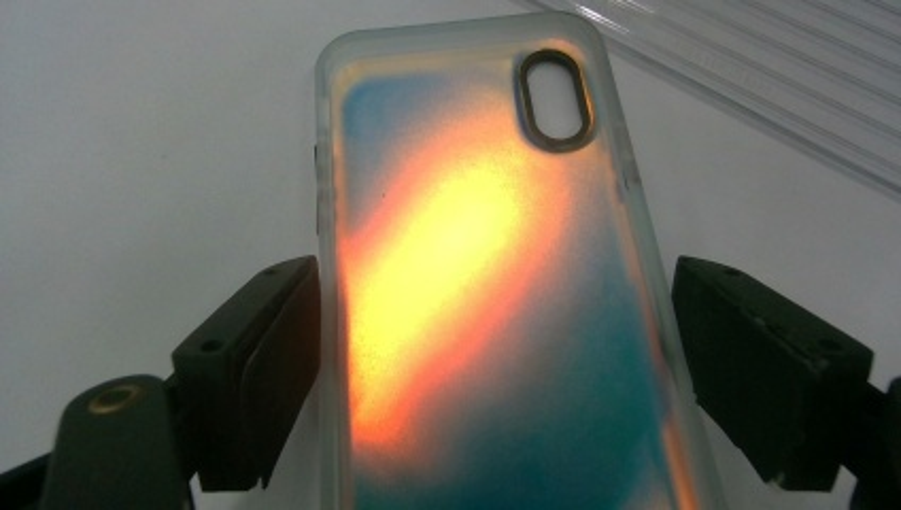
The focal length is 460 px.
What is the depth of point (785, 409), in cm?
6.2
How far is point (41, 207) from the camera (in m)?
0.110
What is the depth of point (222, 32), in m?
0.129
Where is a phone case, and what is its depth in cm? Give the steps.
Pixel: (479, 264)
Edge pixels: (321, 264), (659, 261)
Span in pixels = sqrt((659 - 321)**2 + (264 - 261)**2) = 338 px
Actual span ~ 6.5 cm
Distance = focal length * actual span / span in pixels = 460 * 6.5 / 338 = 8.8 cm
